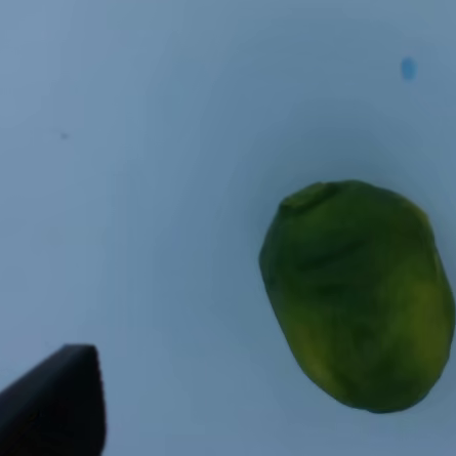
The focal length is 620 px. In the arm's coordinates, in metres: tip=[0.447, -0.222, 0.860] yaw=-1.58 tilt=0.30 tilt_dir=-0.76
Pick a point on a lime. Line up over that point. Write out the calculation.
Lime: pixel (357, 296)
Going straight down, the gripper lands at: (243, 232)
Gap right in the picture ≈ 0.029 m
Gap up in the picture ≈ -0.010 m
Picture right, in the arm's axes = (cos(yaw), sin(yaw)) = (cos(-1.58), sin(-1.58)) = (-0.009, -1.000)
Picture up, in the arm's axes = (-sin(yaw), cos(yaw)) = (1.000, -0.009)
Move = gap right × picture right + gap up × picture up = 0.029 × (-0.009, -1.000) + (-0.010) × (1.000, -0.009) = (-0.010, -0.029) m
New position = tip + move = (0.447, -0.222) + (-0.010, -0.029) = (0.437, -0.251) m
Distance to move = √((-0.010)² + (-0.029)²) = 0.031 m
Lined up already (within 0.02 m)? 0.031 ≥ 0.02, so no
